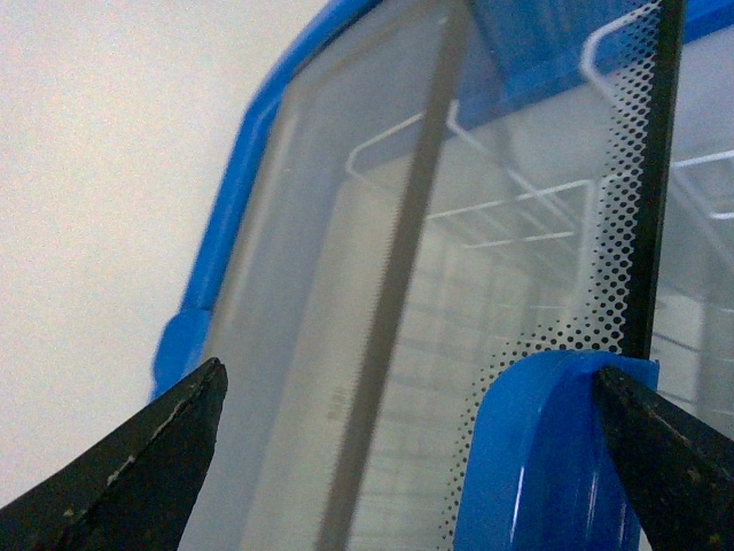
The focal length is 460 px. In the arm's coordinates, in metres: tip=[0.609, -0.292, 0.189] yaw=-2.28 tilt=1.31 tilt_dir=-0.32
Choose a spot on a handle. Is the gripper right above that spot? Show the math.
Handle: pixel (549, 459)
Going straight down, the gripper lands at: (518, 410)
Offset right in the image: about 0.018 m
Offset up in the image: about -0.018 m
Image right, in the arm's axes = (cos(yaw), sin(yaw)) = (cos(-2.28), sin(-2.28)) = (-0.651, -0.759)
Image up, in the arm's axes = (-sin(yaw), cos(yaw)) = (0.759, -0.651)
Move = offset right * image right + offset up * image up = 0.018 * (-0.651, -0.759) + (-0.018) * (0.759, -0.651) = (-0.025, -0.002) m
New position = tip + move = (0.609, -0.292) + (-0.025, -0.002) = (0.584, -0.294) m
Length of the move = sqrt((-0.025)^2 + (-0.002)^2) = 0.025 m
Lined up (within 0.02 m)? 0.025 >= 0.02, so no
